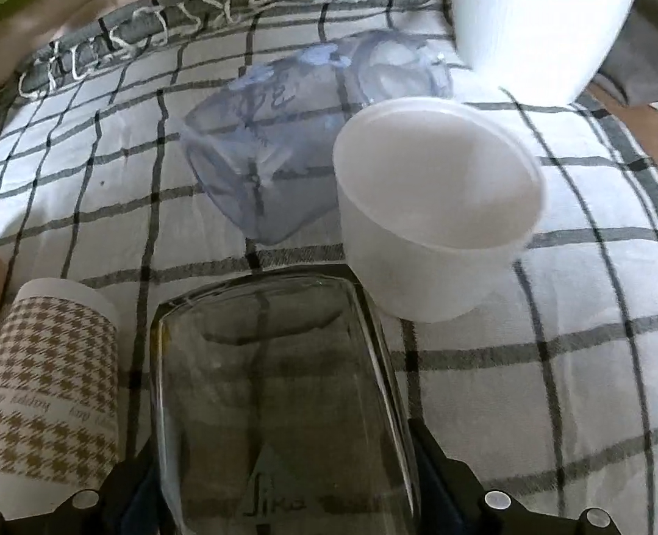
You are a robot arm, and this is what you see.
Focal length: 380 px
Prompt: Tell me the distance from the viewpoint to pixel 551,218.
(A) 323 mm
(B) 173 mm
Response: B

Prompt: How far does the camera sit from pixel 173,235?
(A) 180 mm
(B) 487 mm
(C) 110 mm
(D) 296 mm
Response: A

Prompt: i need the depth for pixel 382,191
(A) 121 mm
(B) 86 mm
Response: A

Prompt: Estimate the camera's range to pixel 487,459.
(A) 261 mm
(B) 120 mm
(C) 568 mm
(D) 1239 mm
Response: B

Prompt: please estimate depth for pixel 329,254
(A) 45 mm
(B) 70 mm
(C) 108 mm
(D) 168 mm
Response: D

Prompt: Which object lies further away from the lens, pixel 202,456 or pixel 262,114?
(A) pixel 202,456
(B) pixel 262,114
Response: B

